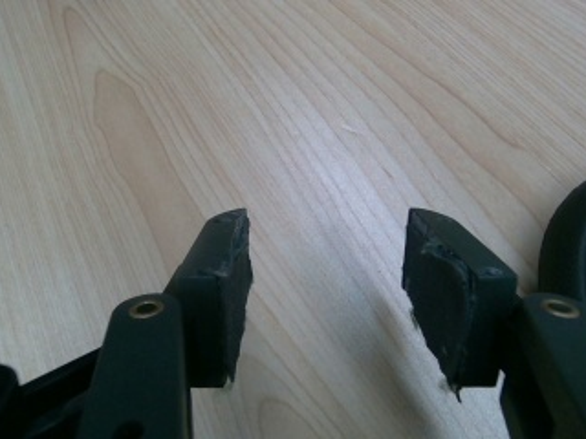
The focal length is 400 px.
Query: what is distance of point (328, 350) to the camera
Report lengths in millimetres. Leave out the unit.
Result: 132
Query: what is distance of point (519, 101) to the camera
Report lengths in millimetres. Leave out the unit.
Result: 163
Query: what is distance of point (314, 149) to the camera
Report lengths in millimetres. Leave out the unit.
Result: 165
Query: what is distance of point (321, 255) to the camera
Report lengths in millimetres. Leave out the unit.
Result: 146
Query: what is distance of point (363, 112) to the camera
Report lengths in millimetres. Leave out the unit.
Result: 170
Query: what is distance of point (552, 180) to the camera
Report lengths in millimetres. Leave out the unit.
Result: 147
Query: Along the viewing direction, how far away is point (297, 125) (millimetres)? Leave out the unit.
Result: 171
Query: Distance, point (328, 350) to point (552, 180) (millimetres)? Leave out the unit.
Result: 104
